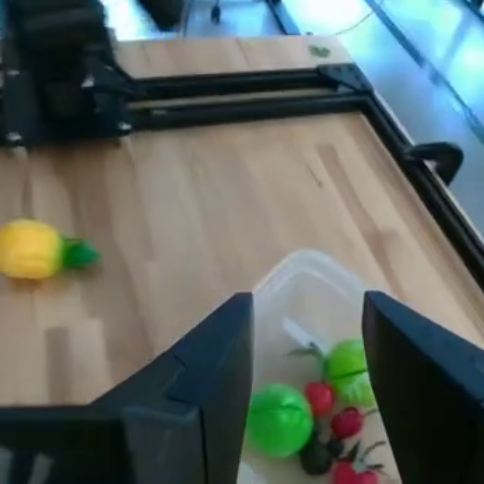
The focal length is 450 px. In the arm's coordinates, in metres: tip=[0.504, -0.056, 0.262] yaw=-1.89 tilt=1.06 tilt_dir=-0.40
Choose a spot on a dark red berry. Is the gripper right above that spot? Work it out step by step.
Dark red berry: at (321, 393)
Spot straight below the gripper: below the image
Offset right in the image ≈ 0.066 m
Offset up in the image ≈ 0.072 m
Image right, in the arm's axes = (cos(yaw), sin(yaw)) = (cos(-1.89), sin(-1.89)) = (-0.314, -0.949)
Image up, in the arm's axes = (-sin(yaw), cos(yaw)) = (0.949, -0.314)
Move = offset right × image right + offset up × image up = 0.066 × (-0.314, -0.949) + 0.072 × (0.949, -0.314) = (0.048, -0.085) m
Target = tip + move = (0.504, -0.056) + (0.048, -0.085) = (0.552, -0.141) m
Length of the move = √(0.048² + (-0.085)²) = 0.098 m
Lined up (within 0.02 m)? 0.098 ≥ 0.02, so no
